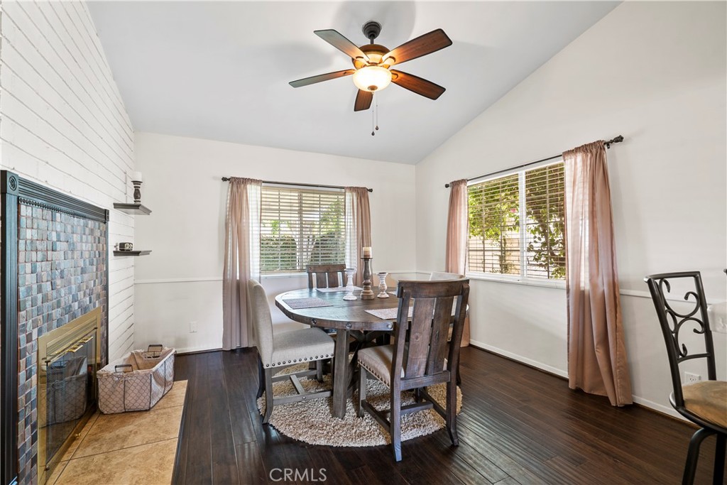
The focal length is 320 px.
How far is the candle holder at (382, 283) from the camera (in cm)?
293.2
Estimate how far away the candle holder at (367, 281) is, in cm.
280.8
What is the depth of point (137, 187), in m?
3.116
